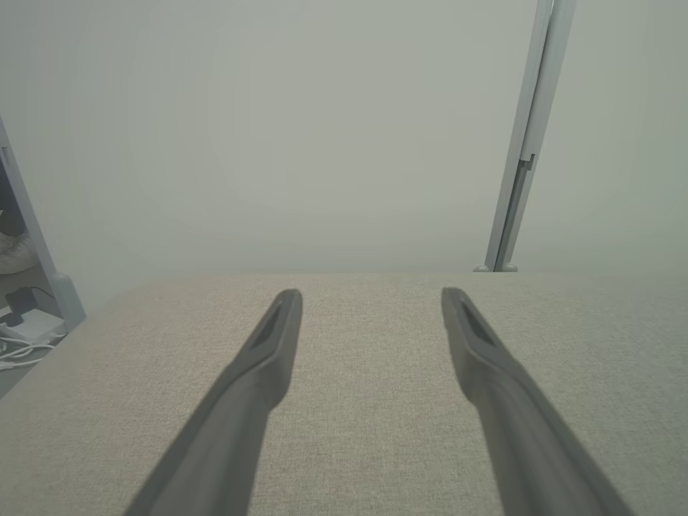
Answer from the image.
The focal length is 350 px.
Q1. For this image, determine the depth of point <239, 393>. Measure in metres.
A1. 0.072 metres

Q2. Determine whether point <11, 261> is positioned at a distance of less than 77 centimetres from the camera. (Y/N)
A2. N

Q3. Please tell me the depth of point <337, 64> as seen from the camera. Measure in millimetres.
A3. 650 millimetres

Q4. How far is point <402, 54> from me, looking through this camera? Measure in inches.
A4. 25.4 inches

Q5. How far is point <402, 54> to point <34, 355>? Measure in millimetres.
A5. 1148 millimetres

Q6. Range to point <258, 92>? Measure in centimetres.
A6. 66.6 centimetres

